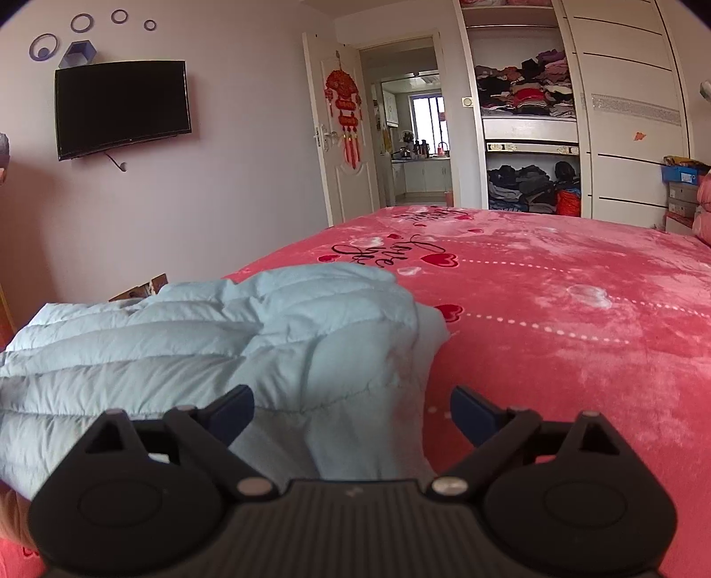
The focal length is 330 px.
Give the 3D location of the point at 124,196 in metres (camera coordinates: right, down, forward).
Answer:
(-0.986, -0.498, 1.128)

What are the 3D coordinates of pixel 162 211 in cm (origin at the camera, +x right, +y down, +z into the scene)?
(-88.4, -46.5, 131.4)

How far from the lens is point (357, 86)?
233.4cm

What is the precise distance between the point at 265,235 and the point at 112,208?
97.0 cm

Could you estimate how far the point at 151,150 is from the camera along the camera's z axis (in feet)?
3.895

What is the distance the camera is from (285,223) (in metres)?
2.063

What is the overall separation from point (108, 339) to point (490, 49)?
9.166 feet

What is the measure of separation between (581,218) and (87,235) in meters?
1.936

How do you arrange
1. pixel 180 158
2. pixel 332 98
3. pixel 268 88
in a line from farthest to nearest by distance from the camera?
pixel 332 98 → pixel 268 88 → pixel 180 158

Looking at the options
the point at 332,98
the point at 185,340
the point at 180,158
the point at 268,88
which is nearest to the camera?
the point at 185,340

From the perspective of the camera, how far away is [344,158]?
2368 mm

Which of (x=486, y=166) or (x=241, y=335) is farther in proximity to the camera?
(x=486, y=166)

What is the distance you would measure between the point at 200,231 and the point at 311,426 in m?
1.635

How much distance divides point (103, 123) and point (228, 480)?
1488mm

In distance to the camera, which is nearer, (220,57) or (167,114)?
(167,114)

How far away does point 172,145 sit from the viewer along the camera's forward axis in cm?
127.6

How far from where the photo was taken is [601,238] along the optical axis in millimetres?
743

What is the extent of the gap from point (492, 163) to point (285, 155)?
4.646 ft

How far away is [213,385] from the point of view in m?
0.172

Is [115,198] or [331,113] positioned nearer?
[115,198]

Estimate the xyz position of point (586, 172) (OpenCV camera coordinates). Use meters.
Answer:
(1.463, -0.881, 1.586)

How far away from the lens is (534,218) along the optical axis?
1.040 m

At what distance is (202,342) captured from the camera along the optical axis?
0.676 ft
